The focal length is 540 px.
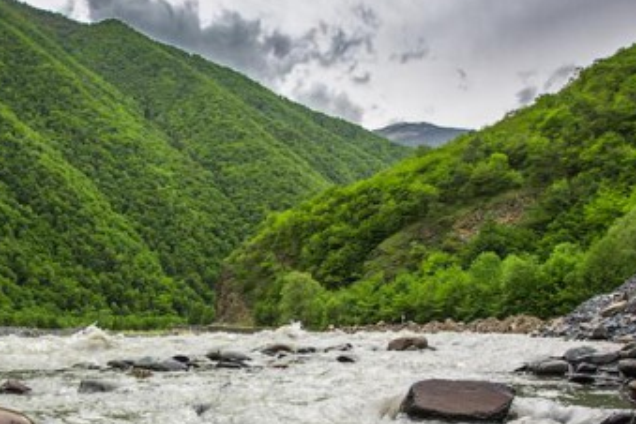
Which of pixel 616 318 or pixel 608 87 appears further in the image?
pixel 608 87

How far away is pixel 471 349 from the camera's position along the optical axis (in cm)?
2147

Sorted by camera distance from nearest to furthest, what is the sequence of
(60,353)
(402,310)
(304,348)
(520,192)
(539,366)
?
(539,366) → (60,353) → (304,348) → (402,310) → (520,192)

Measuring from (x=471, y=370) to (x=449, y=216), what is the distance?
6650 cm

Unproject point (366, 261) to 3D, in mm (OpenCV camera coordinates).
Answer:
(6330, 7395, 79731)

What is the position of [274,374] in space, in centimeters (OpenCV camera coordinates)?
(-121, 444, 1445)

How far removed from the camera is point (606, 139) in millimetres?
73164

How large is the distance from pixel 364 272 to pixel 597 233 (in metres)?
29.2

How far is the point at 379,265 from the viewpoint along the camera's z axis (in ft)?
249

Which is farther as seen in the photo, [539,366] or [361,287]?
[361,287]

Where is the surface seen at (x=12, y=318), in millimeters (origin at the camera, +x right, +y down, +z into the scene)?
(-40821, 14052, 65456)

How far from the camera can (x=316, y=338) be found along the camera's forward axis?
110ft

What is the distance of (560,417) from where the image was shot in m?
8.22

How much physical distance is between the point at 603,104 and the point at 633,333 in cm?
6931

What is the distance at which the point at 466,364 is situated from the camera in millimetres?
16304

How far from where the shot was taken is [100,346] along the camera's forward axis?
22.2 metres

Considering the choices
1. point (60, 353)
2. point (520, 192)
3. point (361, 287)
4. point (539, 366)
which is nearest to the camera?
point (539, 366)

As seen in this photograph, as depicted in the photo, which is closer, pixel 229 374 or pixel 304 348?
pixel 229 374

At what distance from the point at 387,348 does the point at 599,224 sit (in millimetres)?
41587

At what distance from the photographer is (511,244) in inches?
2499

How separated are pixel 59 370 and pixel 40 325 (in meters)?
60.6

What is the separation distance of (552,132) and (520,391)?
79.8 m

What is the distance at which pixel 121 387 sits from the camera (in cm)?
1105
